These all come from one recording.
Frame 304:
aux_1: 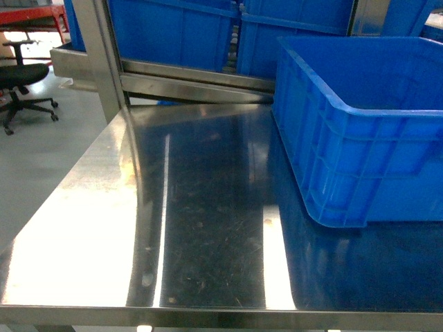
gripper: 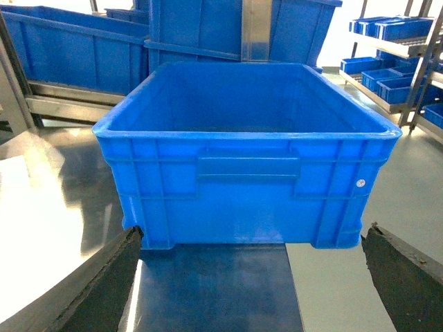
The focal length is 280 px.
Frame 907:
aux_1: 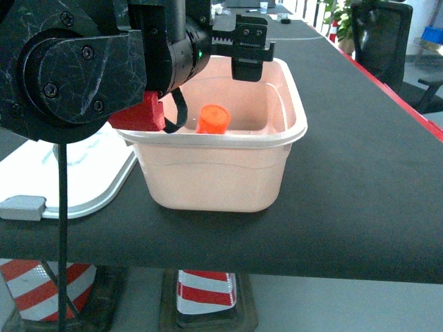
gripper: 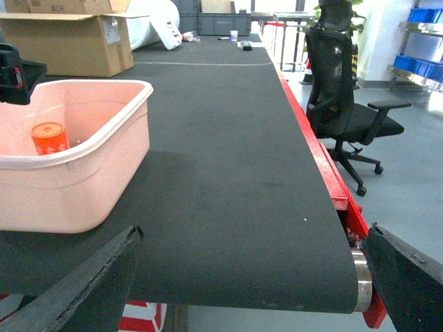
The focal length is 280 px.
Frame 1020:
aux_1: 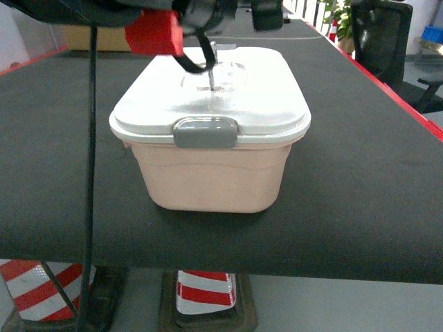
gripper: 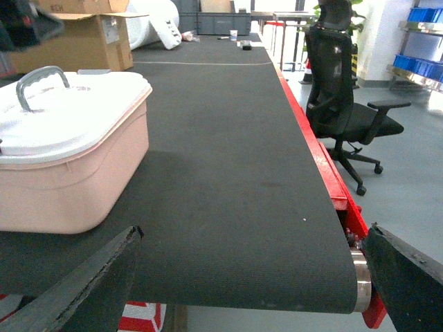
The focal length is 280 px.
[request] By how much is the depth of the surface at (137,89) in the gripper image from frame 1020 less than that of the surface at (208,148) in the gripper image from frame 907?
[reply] 6.4 inches
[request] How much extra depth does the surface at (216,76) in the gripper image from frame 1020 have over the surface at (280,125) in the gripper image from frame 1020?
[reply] 19.0 inches
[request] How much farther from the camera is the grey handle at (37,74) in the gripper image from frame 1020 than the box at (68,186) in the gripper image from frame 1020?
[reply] 2.4 inches
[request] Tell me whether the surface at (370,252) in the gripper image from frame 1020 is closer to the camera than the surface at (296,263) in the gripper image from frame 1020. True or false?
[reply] True
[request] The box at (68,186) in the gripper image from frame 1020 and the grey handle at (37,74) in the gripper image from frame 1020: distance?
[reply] 7.4 inches
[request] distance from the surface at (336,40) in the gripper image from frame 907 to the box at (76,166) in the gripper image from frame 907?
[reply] 57.8 inches
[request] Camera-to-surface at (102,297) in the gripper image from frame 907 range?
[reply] 3.1 inches
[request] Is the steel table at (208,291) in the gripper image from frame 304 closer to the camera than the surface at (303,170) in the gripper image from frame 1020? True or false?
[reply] True
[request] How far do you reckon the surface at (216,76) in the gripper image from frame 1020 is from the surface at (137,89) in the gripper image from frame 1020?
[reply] 32.6 inches
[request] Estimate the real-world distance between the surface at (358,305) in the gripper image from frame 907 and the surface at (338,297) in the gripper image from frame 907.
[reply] 1.2 inches
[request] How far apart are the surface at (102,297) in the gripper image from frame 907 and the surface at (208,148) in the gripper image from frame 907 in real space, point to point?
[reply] 22.6 inches
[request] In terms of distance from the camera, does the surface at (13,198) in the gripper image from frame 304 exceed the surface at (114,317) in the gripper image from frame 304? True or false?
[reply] True
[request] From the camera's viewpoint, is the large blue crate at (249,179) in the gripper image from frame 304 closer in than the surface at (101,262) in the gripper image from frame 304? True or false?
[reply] False
